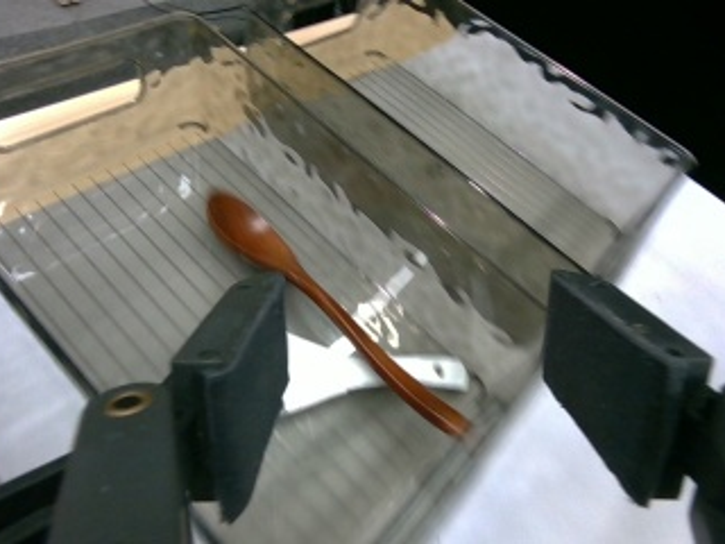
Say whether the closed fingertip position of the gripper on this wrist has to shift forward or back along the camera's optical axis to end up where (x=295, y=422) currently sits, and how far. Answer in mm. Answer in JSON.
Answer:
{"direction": "forward", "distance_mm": 122}

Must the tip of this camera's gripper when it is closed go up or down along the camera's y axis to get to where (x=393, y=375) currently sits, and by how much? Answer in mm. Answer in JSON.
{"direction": "down", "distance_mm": 41}

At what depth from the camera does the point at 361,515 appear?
8.62 inches

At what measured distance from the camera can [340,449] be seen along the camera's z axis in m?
0.233

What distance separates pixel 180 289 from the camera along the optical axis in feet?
0.853

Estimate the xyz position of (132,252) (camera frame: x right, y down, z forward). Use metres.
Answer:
(-0.123, -0.010, 0.266)

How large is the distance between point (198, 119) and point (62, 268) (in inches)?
5.02

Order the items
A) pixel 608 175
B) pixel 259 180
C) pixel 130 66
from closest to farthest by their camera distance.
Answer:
pixel 130 66, pixel 259 180, pixel 608 175

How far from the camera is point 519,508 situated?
0.777 ft

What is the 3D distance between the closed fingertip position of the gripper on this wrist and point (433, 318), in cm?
15.9

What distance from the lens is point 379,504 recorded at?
223 mm

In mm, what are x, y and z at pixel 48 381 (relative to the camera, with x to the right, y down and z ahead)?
(-140, 49, 223)

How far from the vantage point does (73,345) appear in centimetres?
23.2

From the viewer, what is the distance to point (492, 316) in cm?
23.4

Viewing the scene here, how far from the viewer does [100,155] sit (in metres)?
0.293

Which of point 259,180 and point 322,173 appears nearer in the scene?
point 322,173

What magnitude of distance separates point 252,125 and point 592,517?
284 mm

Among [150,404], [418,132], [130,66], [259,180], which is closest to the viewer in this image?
[150,404]

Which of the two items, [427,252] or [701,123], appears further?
[701,123]

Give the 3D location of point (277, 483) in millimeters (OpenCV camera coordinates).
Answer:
(-38, 94, 219)

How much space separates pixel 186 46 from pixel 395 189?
15.2 centimetres

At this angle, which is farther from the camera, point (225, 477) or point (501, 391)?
point (501, 391)

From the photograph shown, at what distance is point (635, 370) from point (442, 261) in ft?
0.547

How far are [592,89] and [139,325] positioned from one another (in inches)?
12.40

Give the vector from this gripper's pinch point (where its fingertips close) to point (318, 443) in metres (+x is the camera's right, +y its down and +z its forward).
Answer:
(-0.034, 0.073, 0.119)

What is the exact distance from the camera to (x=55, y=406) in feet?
0.715
